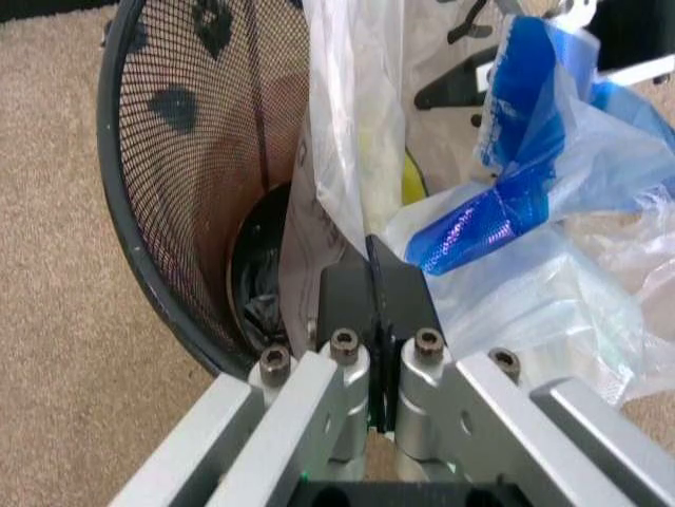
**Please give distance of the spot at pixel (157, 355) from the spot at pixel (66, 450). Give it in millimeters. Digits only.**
99

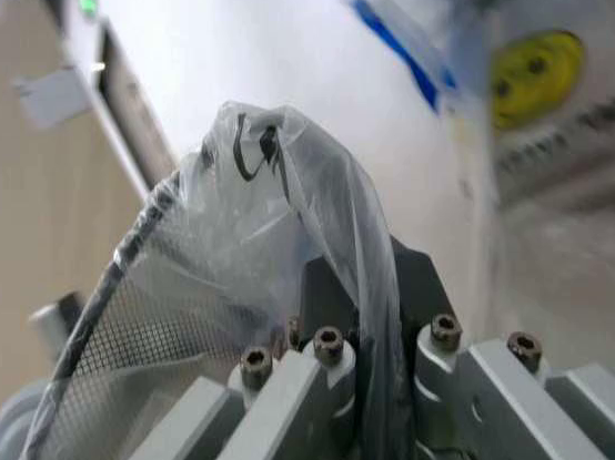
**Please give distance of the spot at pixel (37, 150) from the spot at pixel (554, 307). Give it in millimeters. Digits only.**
2182

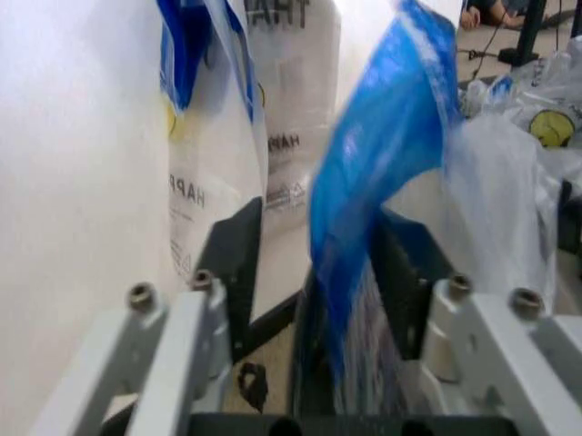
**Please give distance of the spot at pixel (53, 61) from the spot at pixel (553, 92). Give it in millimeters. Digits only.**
1168

